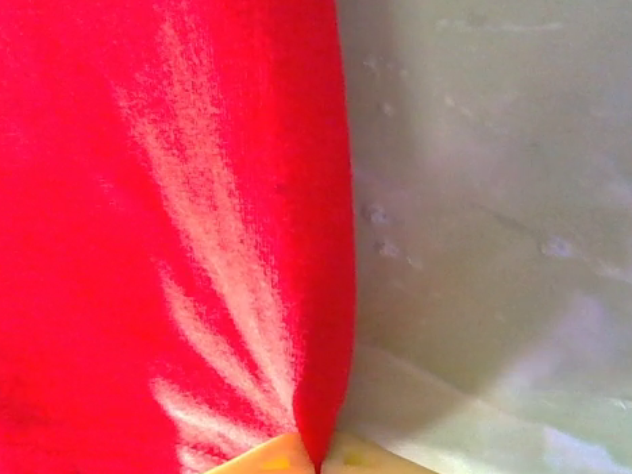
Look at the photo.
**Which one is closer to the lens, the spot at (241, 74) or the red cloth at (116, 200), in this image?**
spot at (241, 74)

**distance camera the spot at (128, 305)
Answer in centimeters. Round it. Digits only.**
11

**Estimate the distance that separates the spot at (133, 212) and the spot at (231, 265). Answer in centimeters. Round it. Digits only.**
2

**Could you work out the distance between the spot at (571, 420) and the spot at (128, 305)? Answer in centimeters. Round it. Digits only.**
9

